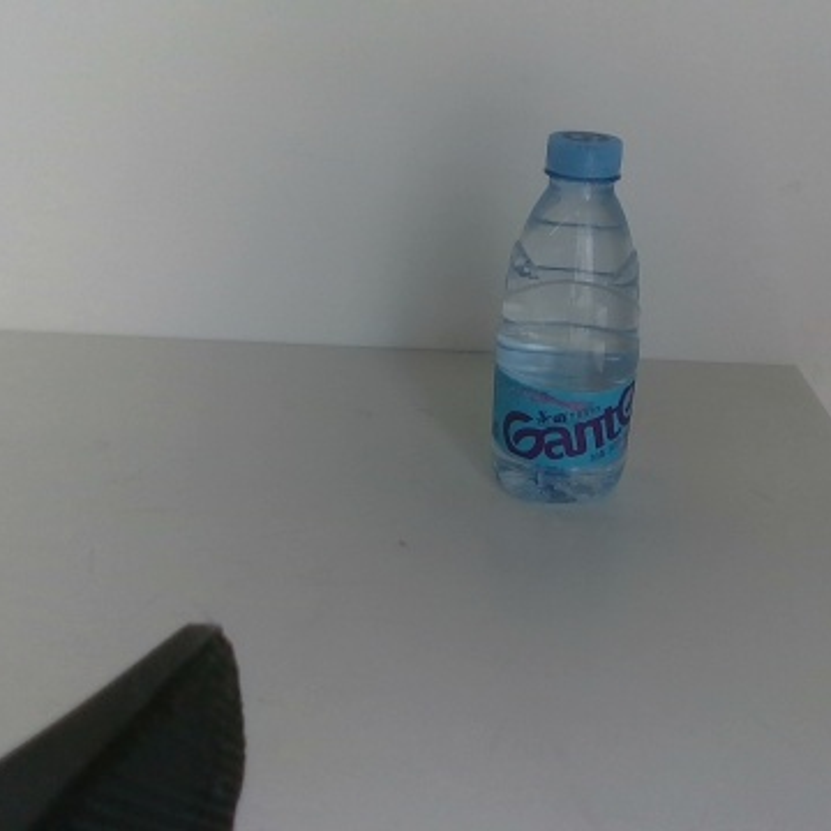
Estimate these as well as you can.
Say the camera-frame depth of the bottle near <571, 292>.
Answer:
~46.9 cm
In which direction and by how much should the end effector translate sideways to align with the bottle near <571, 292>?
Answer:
right by 2.1 cm
